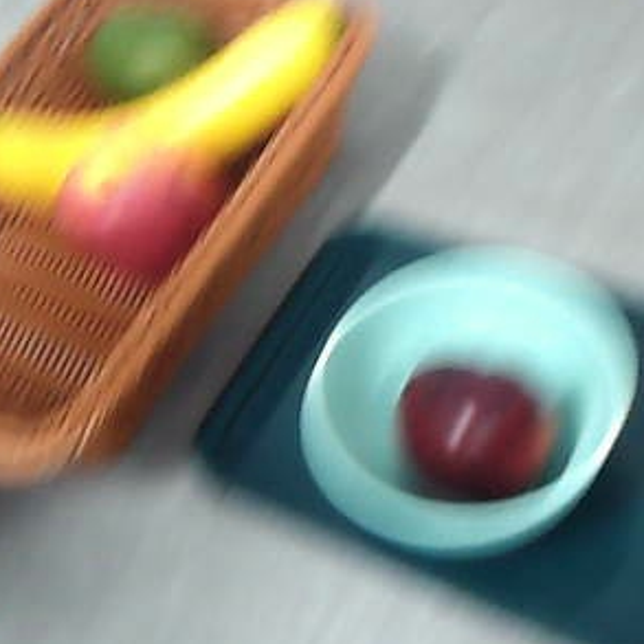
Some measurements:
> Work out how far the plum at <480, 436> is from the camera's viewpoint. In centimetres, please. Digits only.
36.0
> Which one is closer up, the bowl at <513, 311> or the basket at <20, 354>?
bowl
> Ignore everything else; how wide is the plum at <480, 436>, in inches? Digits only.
2.3
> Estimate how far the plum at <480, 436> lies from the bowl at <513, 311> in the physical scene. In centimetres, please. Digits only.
6.8
